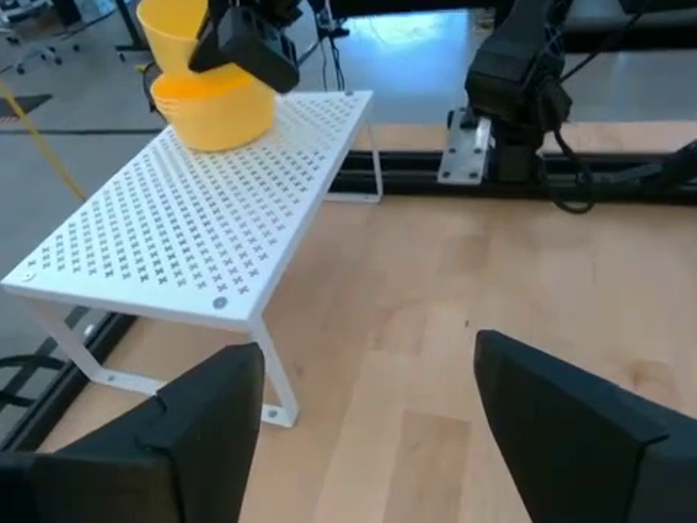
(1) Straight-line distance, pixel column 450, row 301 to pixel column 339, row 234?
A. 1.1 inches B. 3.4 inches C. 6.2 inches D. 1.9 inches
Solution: C. 6.2 inches
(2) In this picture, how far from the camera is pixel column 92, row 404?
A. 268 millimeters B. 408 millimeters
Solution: B. 408 millimeters
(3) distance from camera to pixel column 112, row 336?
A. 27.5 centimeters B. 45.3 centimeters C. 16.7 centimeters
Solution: B. 45.3 centimeters
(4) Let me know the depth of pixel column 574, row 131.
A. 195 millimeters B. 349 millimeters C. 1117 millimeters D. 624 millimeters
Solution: D. 624 millimeters
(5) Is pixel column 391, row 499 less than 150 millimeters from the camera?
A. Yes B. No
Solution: B. No
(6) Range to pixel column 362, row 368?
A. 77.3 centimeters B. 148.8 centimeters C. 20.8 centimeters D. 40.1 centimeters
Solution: D. 40.1 centimeters
